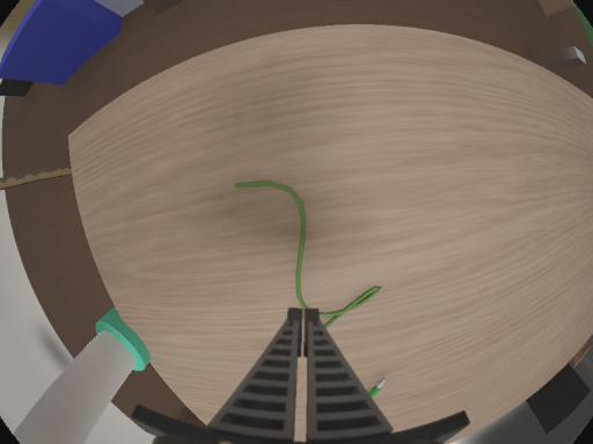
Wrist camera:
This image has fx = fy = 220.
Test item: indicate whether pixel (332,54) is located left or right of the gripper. right
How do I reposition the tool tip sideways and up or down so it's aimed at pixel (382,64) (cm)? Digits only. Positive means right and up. 5.4, 14.2
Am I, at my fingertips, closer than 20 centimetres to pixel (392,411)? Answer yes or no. no
